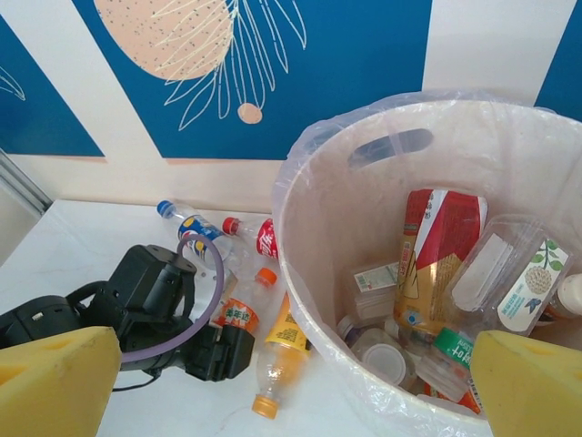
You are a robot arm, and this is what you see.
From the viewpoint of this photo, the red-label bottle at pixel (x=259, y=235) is 568 millimeters away.
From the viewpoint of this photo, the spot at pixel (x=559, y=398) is 64 millimeters away.
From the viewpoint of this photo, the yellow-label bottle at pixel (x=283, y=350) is 448 millimeters away.
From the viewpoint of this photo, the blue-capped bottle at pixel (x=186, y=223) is 610 millimeters away.
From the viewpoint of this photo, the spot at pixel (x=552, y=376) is 66 millimeters away.
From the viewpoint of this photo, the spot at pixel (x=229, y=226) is 611 millimeters away.
